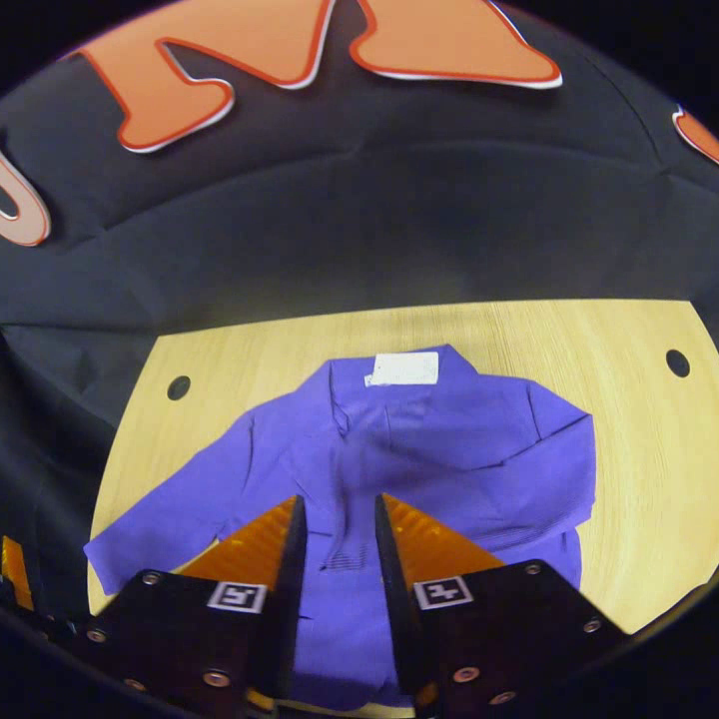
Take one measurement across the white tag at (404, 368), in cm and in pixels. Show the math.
Actual size: about 8.9 cm
Opposite edges: (372, 369), (438, 368)
Apparent size = sqrt((438 - 372)^2 + (369 - 368)^2) = 66 px
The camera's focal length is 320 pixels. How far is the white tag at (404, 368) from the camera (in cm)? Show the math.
Distance from the camera = focal length * actual size / apparent size = 320 * 8.9 / 66 = 43.2 cm
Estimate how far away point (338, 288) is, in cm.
43.6
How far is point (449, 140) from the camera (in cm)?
17.9
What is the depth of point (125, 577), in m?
0.31
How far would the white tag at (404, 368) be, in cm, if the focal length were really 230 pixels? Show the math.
Distance from the camera = focal length * actual size / apparent size = 230 * 8.9 / 66 = 31.0 cm
